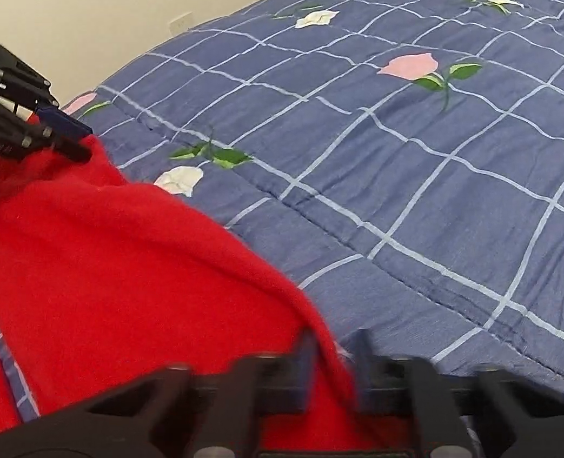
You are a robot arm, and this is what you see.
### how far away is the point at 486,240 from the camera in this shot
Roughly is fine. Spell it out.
eighteen centimetres

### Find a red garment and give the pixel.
112,260

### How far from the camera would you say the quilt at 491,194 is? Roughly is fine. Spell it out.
twenty centimetres

